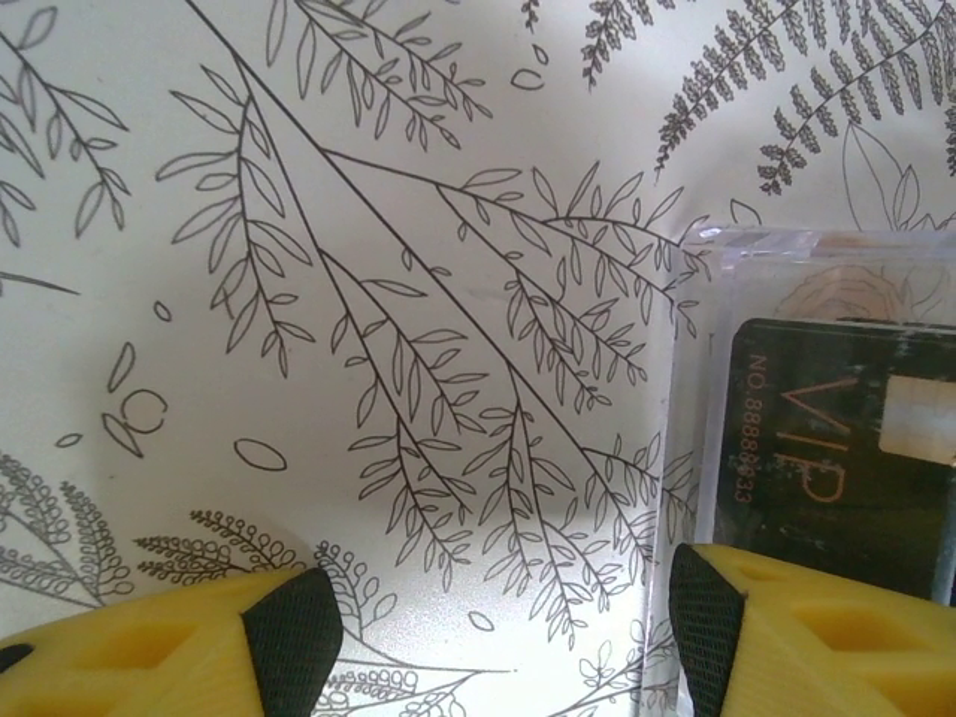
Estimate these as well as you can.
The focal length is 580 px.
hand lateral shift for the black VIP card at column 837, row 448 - 2.0 in right
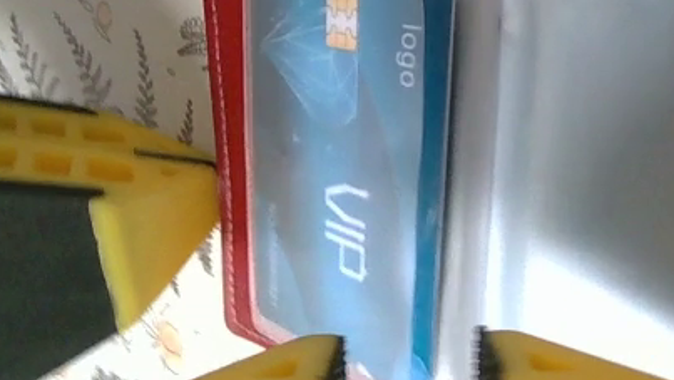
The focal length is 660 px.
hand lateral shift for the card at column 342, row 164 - 0.5 in left
